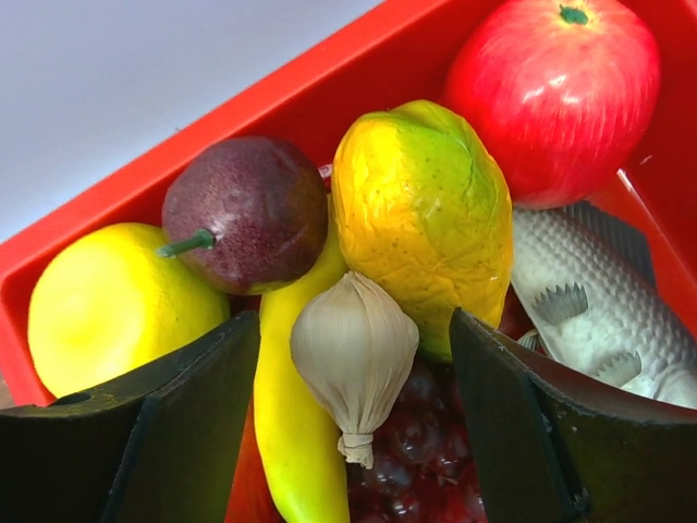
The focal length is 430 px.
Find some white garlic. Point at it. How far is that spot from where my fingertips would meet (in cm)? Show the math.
Where the fingertips would meet: at (353, 319), depth ≈ 14.9 cm
White garlic: at (349, 372), depth ≈ 13.0 cm
Forward = object depth - fingertip depth = 13.0 - 14.9 = -1.9 cm
Right of the fingertips ≈ -0.1 cm
Down from the fingertips ≈ 1.3 cm
Straight-line distance = √(forward² + right² + down²) = √((-1.9)² + (-0.1)² + 1.3²) = 2.3 cm
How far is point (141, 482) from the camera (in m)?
0.067
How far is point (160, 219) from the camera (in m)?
0.172
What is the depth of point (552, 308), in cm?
17.4
